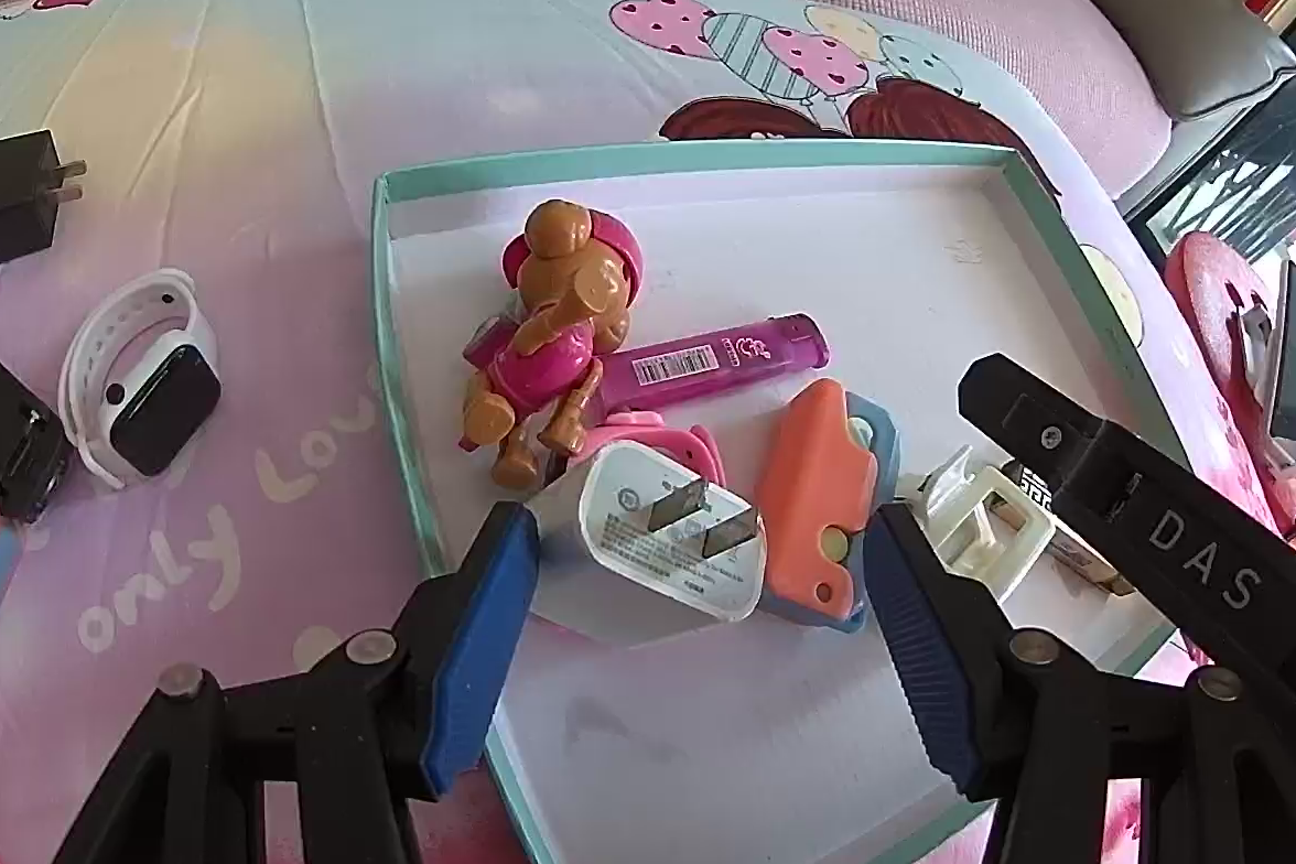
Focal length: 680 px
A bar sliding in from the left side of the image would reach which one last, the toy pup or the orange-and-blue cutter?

The orange-and-blue cutter

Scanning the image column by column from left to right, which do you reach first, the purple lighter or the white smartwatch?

The white smartwatch

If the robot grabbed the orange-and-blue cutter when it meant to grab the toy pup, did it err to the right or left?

Right

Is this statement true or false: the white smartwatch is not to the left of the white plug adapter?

False

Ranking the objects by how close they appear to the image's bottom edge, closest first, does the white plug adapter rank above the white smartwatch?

Yes

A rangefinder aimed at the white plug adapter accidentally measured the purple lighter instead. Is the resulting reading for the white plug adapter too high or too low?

Too high

